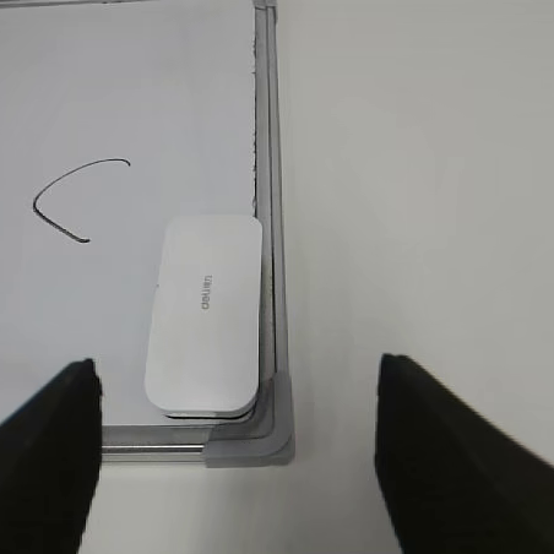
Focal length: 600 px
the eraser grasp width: 6.3 centimeters
